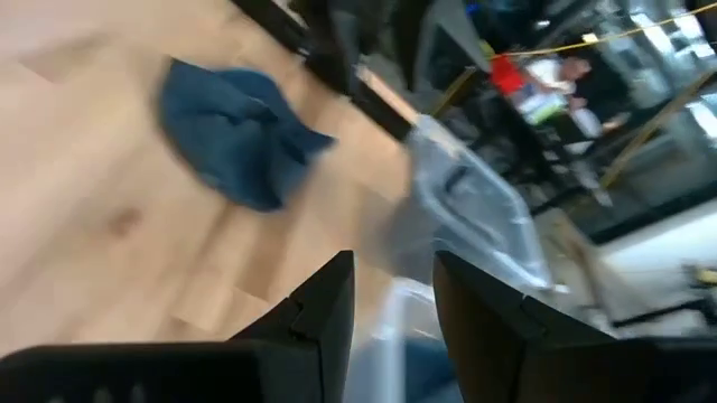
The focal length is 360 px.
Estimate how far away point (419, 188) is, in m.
0.412
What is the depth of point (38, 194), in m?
0.277
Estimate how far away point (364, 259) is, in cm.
49.8
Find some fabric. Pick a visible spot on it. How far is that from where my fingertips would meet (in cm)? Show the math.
Where the fingertips would meet: at (400, 262), depth ≈ 10.9 cm
Fabric: at (238, 133), depth ≈ 41.2 cm
Forward = object depth - fingertip depth = 41.2 - 10.9 = 30.3 cm
Right of the fingertips ≈ -15.6 cm
Down from the fingertips ≈ -9.6 cm
Straight-line distance = √(forward² + right² + down²) = √(30.3² + (-15.6)² + (-9.6)²) = 35.4 cm
